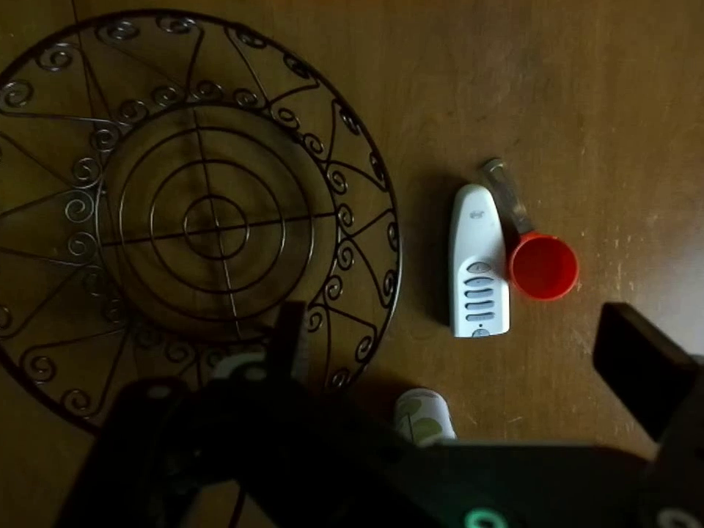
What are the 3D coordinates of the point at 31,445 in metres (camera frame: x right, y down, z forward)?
(-0.315, 0.178, 0.525)

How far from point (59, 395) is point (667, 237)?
0.509m

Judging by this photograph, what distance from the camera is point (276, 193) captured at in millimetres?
452

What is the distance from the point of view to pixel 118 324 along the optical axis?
0.471 m

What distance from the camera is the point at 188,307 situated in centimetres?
47.7

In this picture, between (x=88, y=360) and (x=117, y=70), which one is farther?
(x=88, y=360)

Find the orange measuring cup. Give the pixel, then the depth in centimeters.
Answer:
(543,267), 43.4 centimeters

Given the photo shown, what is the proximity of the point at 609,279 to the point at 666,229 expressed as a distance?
0.203 feet

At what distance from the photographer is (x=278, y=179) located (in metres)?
0.449

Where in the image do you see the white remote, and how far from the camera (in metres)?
(479, 257), 0.443 metres

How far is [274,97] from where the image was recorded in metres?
0.407

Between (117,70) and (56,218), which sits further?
(56,218)

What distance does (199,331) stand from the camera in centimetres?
48.0

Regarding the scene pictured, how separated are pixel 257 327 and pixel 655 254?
0.352 meters

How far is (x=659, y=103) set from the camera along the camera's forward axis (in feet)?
1.427

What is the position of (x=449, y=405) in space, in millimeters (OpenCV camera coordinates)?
(91, 134, 507)

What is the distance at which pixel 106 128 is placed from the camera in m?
0.439

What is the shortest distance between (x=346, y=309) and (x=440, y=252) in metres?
0.096

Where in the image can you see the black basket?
[393, 242]
